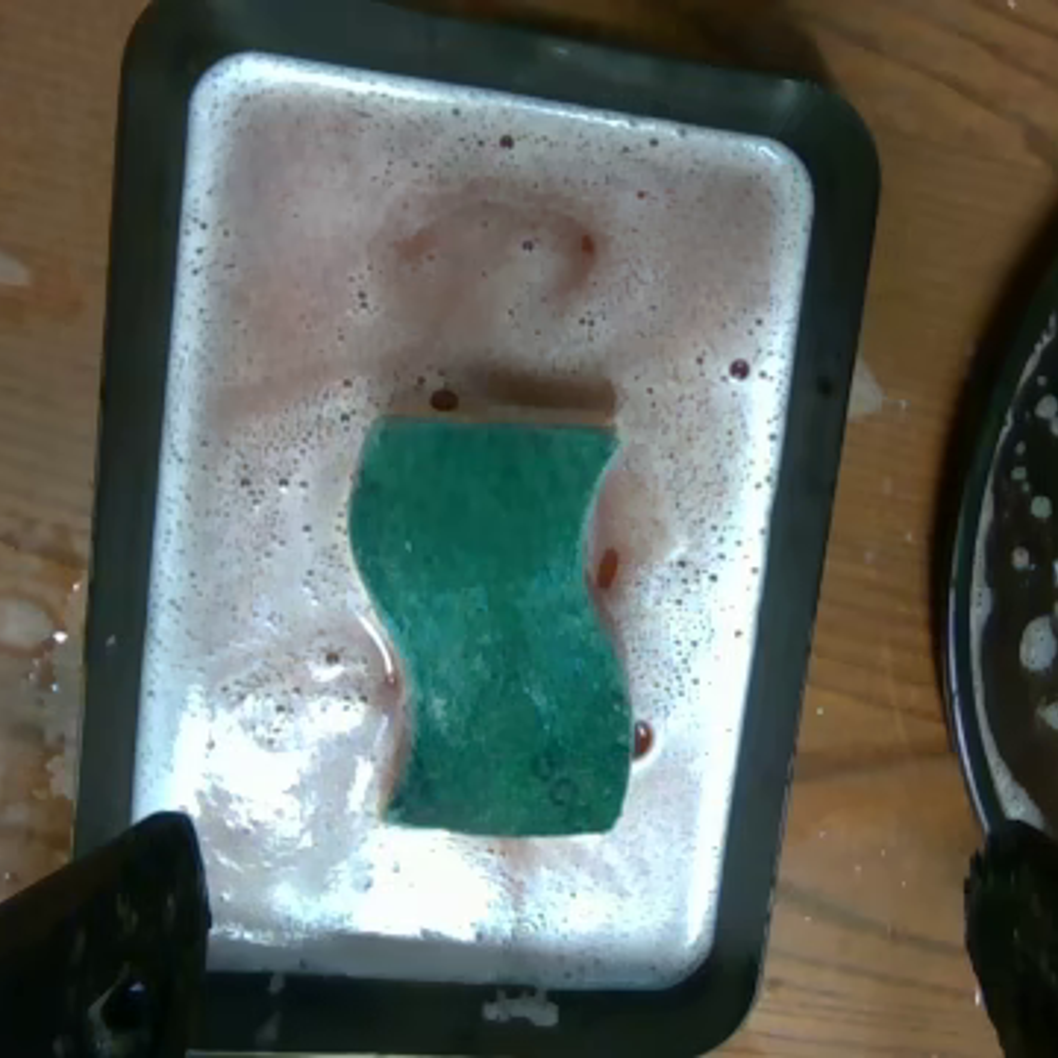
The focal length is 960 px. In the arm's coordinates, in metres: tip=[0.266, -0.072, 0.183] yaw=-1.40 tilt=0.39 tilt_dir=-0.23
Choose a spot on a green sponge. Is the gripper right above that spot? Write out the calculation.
Green sponge: pixel (474, 489)
Going straight down, the gripper lands at: (490, 596)
Offset right in the image ~ -0.004 m
Offset up in the image ~ 0.028 m
Image right, in the arm's axes = (cos(yaw), sin(yaw)) = (cos(-1.40), sin(-1.40)) = (0.170, -0.985)
Image up, in the arm's axes = (-sin(yaw), cos(yaw)) = (0.985, 0.170)
Move = offset right * image right + offset up * image up = -0.004 * (0.170, -0.985) + 0.028 * (0.985, 0.170) = (0.027, 0.009) m
New position = tip + move = (0.266, -0.072) + (0.027, 0.009) = (0.293, -0.063) m
Length of the move = sqrt(0.027**2 + 0.009**2) = 0.028 m
Lined up (within 0.02 m)? 0.028 >= 0.02, so no
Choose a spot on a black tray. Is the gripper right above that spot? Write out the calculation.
Black tray: pixel (324, 1012)
Going straight down, the gripper lands at: (490, 596)
Offset right in the image ~ -0.047 m
Offset up in the image ~ -0.122 m
Image right, in the arm's axes = (cos(yaw), sin(yaw)) = (cos(-1.40), sin(-1.40)) = (0.170, -0.985)
Image up, in the arm's axes = (-sin(yaw), cos(yaw)) = (0.985, 0.170)
Move = offset right * image right + offset up * image up = -0.047 * (0.170, -0.985) + (-0.122) * (0.985, 0.170) = (-0.128, 0.026) m
New position = tip + move = (0.266, -0.072) + (-0.128, 0.026) = (0.138, -0.046) m
Length of the move = sqrt((-0.128)**2 + 0.026**2) = 0.131 m
Lined up (within 0.02 m)? 0.131 >= 0.02, so no
